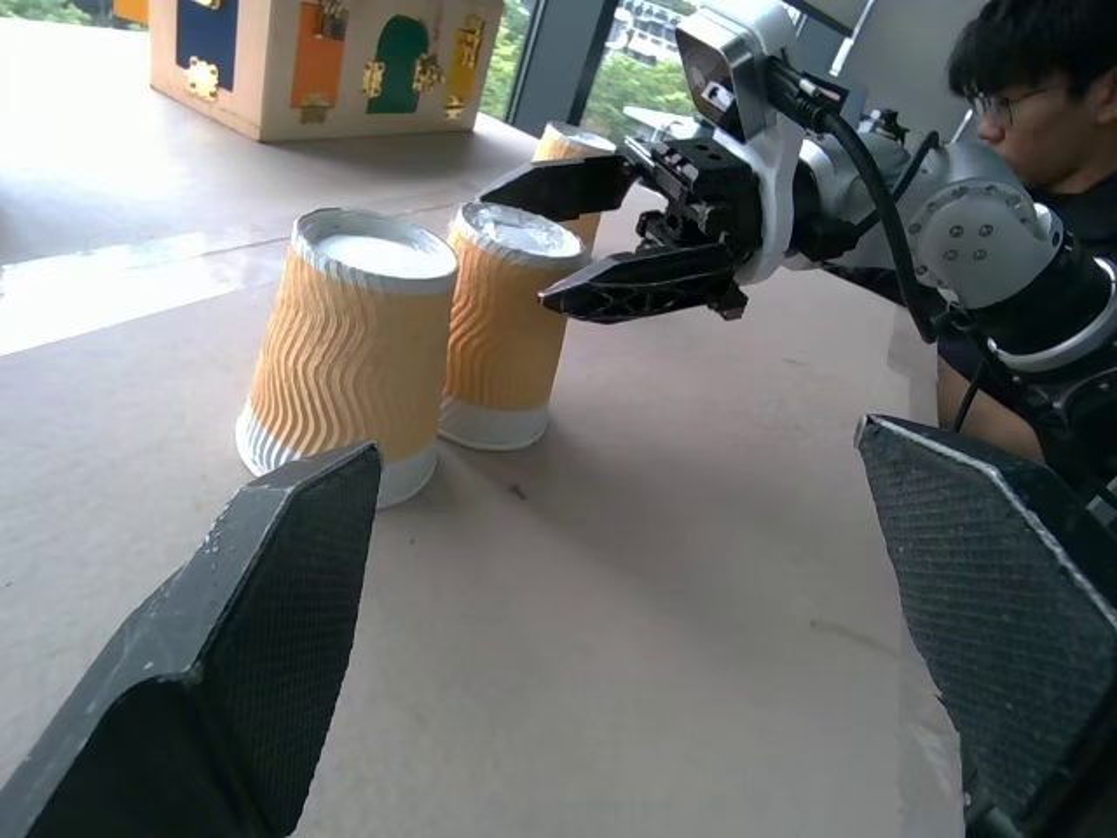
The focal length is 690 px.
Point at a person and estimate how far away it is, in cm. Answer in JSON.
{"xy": [1048, 88], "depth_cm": 82.9}
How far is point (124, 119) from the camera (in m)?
0.47
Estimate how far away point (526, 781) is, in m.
0.18
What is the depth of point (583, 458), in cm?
31.2
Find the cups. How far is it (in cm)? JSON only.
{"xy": [351, 358], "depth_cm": 21.7}
